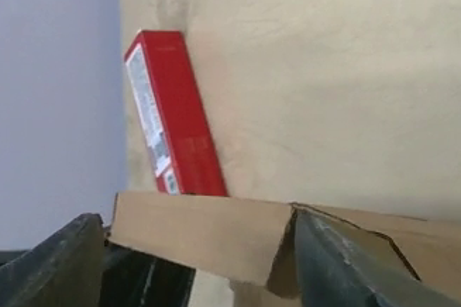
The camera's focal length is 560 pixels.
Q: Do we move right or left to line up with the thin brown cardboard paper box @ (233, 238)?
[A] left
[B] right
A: B
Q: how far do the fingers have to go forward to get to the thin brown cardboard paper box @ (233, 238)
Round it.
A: 1 cm
